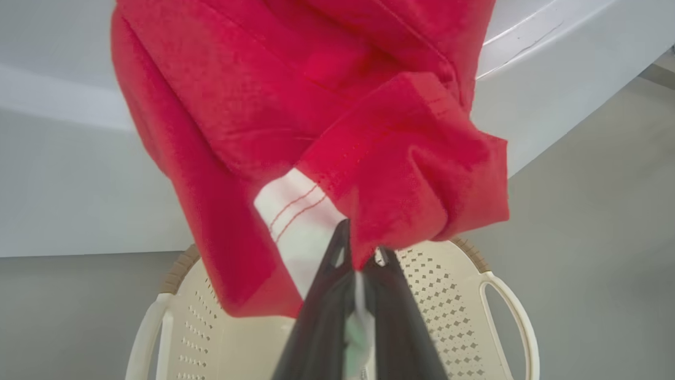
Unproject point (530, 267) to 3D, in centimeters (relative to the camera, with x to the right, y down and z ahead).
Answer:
(34.2, 13.8, 49.7)

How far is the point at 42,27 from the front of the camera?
0.452 feet

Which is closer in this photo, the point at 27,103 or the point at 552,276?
the point at 27,103

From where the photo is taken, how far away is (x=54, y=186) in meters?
0.209

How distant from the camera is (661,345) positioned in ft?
1.598

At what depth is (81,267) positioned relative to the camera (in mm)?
326

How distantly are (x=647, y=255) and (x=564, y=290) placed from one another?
33.0 centimetres

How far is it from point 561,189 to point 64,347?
86.9 cm

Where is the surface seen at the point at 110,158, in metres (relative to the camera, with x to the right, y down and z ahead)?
(-0.141, -0.019, 0.193)

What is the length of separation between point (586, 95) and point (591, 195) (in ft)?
2.093

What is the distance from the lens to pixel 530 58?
167 millimetres

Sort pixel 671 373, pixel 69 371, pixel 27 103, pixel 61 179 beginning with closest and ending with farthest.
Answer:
1. pixel 27 103
2. pixel 61 179
3. pixel 69 371
4. pixel 671 373

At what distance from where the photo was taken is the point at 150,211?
0.257 m

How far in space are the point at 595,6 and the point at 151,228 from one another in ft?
1.183

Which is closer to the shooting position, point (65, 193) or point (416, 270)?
point (65, 193)

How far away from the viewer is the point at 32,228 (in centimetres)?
25.3

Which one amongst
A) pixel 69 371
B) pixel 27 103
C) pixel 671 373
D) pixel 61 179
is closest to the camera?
pixel 27 103

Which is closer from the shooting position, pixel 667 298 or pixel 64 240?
pixel 64 240

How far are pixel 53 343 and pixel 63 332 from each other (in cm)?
1.2

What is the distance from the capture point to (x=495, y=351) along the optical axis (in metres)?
0.264

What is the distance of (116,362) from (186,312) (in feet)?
0.425

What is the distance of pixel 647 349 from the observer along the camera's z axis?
0.474 m

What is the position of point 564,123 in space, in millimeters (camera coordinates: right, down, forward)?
(185, -54, 228)
